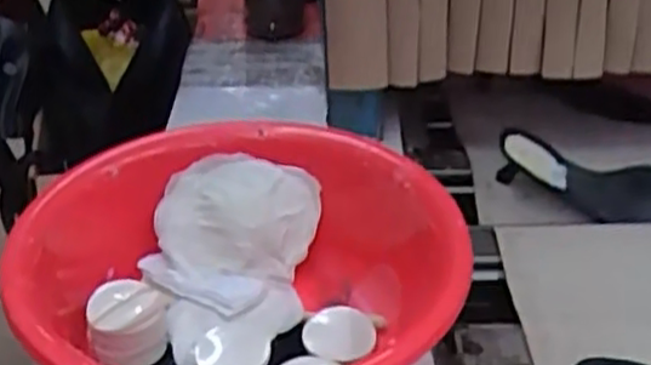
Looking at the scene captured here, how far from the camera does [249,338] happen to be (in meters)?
0.575

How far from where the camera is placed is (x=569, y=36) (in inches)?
29.71

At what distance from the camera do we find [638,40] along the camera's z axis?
2.511 feet

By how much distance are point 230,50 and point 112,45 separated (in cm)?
23.1

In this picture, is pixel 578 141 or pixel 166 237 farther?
pixel 578 141

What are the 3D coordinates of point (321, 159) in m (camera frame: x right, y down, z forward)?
(-0.003, -0.018, 0.654)

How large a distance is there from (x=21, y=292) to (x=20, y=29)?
83.8 centimetres

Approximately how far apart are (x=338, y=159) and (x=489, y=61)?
318mm

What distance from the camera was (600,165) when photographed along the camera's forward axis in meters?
0.878

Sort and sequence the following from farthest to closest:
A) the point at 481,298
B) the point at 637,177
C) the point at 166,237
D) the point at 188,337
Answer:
the point at 637,177, the point at 481,298, the point at 166,237, the point at 188,337

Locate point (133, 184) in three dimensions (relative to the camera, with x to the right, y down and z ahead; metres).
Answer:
(-0.143, 0.002, 0.622)

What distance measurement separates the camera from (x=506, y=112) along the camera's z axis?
0.945m

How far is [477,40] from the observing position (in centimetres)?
84.7

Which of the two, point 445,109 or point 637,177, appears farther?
point 445,109

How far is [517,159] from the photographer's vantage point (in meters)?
0.801

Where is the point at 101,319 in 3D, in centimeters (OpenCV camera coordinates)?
(-14.5, 8.9, 54.0)

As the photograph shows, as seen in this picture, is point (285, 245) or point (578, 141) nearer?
point (285, 245)

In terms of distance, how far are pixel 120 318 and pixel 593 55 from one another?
19.18 inches

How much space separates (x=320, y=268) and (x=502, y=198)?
0.887 feet

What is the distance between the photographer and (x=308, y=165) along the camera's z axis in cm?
66.6

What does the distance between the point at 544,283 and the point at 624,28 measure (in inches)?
9.58

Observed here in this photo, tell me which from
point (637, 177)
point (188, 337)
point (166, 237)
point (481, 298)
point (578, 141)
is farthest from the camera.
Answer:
point (578, 141)

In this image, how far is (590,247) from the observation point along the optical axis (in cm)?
75.1
